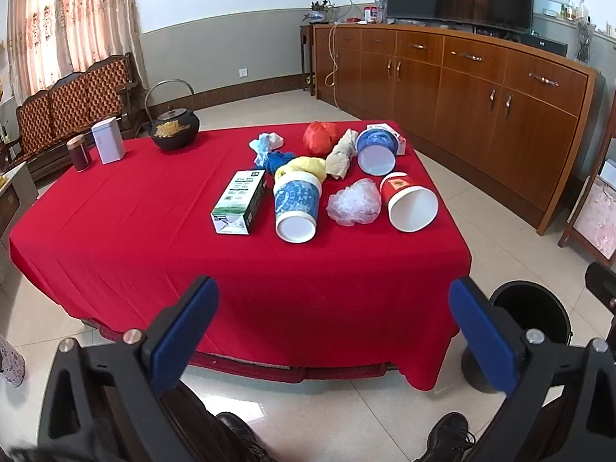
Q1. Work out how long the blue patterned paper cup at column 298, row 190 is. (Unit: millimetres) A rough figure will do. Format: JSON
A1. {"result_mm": 102}

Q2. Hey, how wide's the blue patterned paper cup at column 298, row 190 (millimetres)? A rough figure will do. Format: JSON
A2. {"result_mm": 60}

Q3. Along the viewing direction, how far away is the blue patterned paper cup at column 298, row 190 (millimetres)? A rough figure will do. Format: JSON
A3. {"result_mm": 374}

